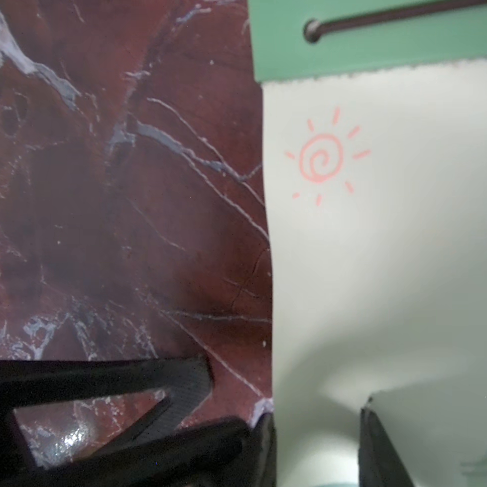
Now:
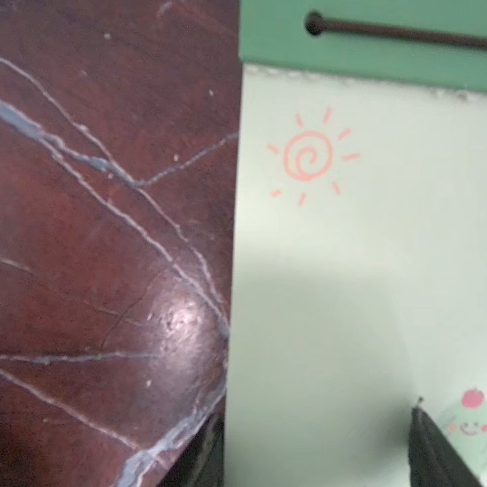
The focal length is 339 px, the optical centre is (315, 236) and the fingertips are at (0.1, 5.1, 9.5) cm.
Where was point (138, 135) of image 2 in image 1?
[238, 138]
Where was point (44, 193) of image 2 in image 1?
[187, 193]
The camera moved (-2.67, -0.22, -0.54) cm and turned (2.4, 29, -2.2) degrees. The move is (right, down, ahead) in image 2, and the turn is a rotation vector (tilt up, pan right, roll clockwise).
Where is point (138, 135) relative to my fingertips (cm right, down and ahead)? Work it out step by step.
In image 1: (238, 138)
Lens distortion: small
Without the rotation = (238, 138) rotated by (-2.4, -29, 2.2) degrees = (20, 119)
Parallax in x = 20 - 138 = -118 px
Pixels from centre = 20 - 315 = -295 px
Depth = (focal length * move right - pixels from centre * move ahead) / parallax = (339 * (-2.67) - (-295) * (-0.54)) / (-118) = (-905.13 - 159.3) / (-118) = -1064.43 / (-118) = 9.0 cm
Right of the camera ≈ -4.7 cm
Down from the camera ≈ -2.5 cm
From the fingertips = (right, down, depth) - fingertips = (-4.7, -2.5, 9.0) - (0.1, 5.1, 9.5) = (-4.8, -7.6, -0.5) cm
Between the fingers? no
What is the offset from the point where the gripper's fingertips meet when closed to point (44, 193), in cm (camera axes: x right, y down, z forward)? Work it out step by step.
In image 1: (187, 193)
Lens distortion: small
Without the rotation = (187, 193) rotated by (-2.4, -29, 2.2) degrees = (-80, 181)
Parallax in x = -80 - 44 = -124 px
Pixels from centre = -80 - 315 = -395 px
Depth = (focal length * move right - pixels from centre * move ahead) / parallax = (339 * (-2.67) - (-395) * (-0.54)) / (-124) = (-905.13 - 213.3) / (-124) = -1118.43 / (-124) = 9.0 cm
Right of the camera = (x - centre x) * depth / focal length = (44 - 315) * 9.0 / 339 = -7.2 cm
Down from the camera = (y - centre y) * depth / focal length = (193 - 236) * 9.0 / 339 = -1.1 cm
From the fingertips = (right, down, depth) - fingertips = (-7.2, -1.1, 9.0) - (0.1, 5.1, 9.5) = (-7.3, -6.2, -0.5) cm
Between the fingers? no
